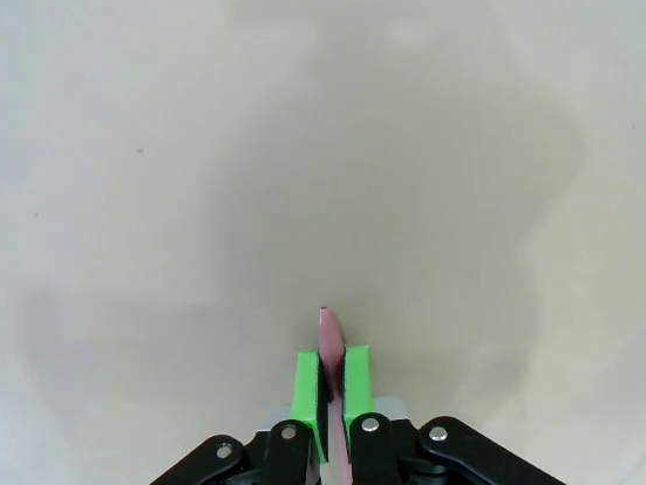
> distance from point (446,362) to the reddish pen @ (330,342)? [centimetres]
5.1 centimetres
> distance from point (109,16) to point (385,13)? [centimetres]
9.1 centimetres
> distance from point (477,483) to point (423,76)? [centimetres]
11.4 centimetres
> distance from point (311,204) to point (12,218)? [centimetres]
13.0 centimetres
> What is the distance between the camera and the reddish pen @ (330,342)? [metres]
0.152 metres
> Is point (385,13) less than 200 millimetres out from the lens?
yes
